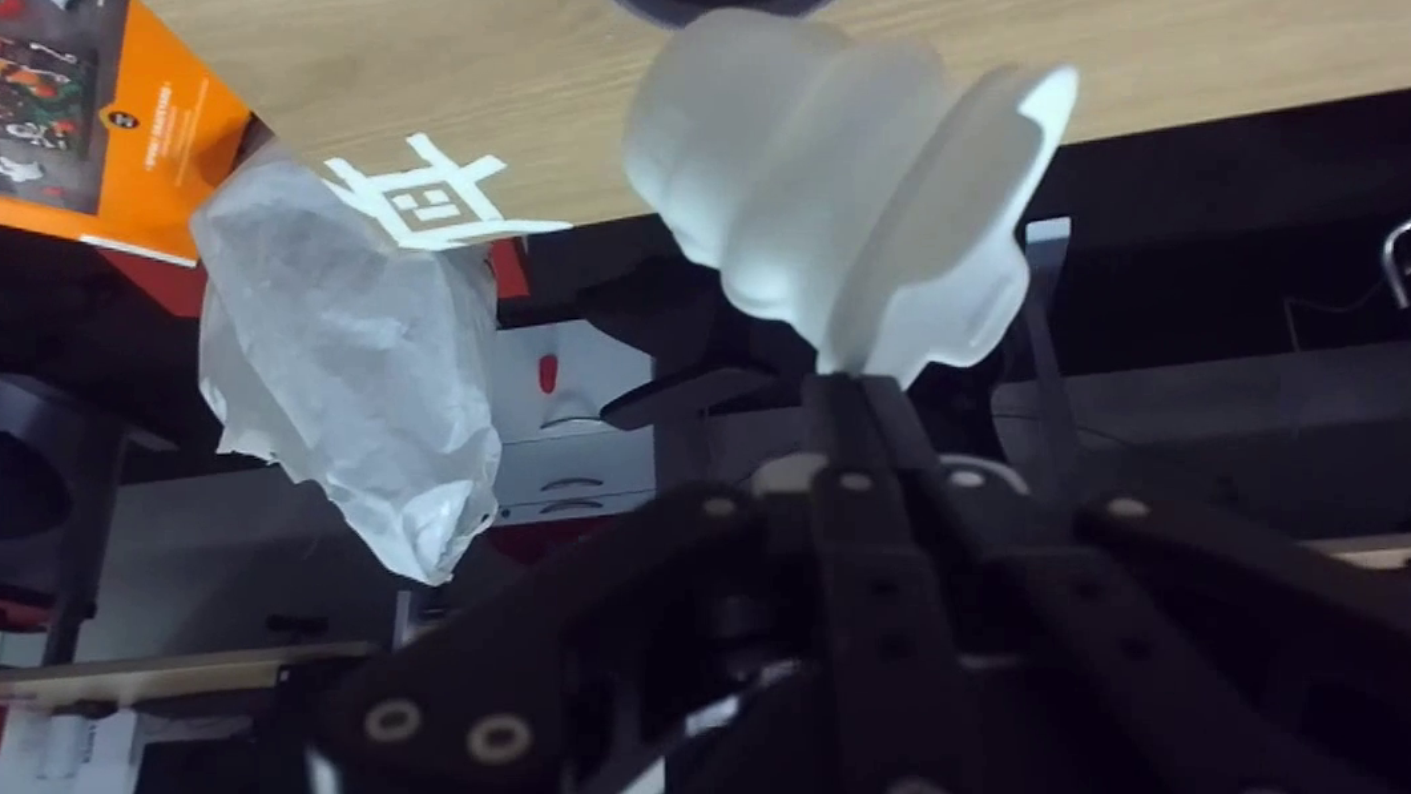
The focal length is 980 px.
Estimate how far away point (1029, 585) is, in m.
0.098
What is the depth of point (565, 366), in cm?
214.5
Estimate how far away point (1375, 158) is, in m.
2.067
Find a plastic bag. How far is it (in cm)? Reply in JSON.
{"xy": [345, 321], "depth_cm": 69.5}
